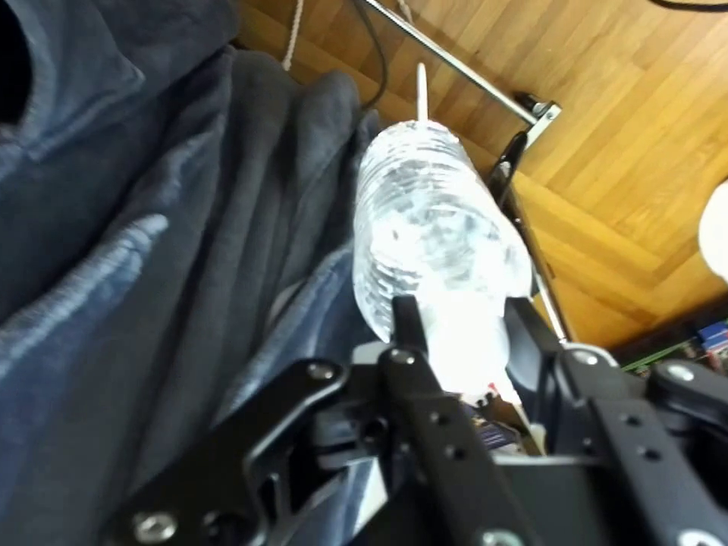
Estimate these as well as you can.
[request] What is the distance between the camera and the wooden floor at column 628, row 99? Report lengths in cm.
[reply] about 136.6 cm
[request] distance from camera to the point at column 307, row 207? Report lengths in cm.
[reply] about 53.8 cm
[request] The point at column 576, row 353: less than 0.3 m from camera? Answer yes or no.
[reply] yes
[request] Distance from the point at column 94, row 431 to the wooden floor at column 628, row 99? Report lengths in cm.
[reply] about 141.7 cm
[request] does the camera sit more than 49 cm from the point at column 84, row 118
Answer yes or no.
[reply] no
